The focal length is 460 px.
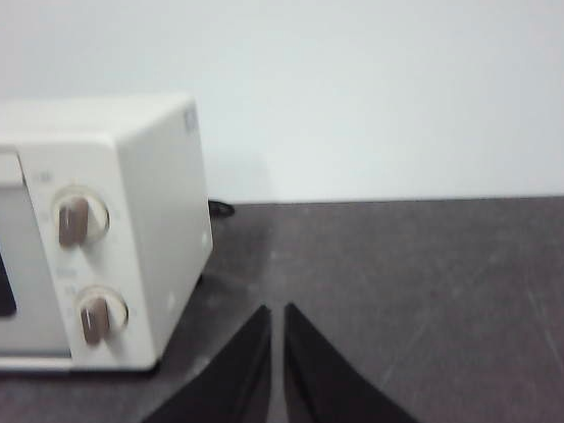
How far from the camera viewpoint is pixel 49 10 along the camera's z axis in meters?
0.638

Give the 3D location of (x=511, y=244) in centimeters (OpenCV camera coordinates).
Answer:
(28.4, 4.0, 57.6)

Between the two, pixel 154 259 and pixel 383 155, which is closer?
pixel 154 259

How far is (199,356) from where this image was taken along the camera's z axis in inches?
15.63

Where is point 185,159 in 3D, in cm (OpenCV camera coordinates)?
(-8.7, -4.7, 41.3)

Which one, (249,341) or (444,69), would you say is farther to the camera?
(444,69)

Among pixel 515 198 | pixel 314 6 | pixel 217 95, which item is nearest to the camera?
pixel 314 6

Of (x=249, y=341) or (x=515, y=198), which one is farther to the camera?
(x=515, y=198)

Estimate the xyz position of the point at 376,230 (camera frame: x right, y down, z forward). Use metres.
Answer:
(0.129, 0.026, 0.630)

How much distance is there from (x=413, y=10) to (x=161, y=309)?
514 millimetres

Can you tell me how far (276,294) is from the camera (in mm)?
487

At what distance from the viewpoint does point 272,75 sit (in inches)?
26.04

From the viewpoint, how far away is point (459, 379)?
1.185 ft

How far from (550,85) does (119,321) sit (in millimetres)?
643

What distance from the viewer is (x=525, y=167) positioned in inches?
27.59

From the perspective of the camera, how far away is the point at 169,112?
14.87 inches

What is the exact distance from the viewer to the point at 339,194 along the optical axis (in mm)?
730

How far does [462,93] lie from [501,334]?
0.379 metres

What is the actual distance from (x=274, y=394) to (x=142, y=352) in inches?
4.13

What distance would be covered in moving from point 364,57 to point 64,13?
0.423 metres

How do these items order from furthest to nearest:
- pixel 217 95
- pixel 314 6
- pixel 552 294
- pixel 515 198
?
1. pixel 515 198
2. pixel 217 95
3. pixel 314 6
4. pixel 552 294

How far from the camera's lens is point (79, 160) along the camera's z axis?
0.284m

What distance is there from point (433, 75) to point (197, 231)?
41.8 cm
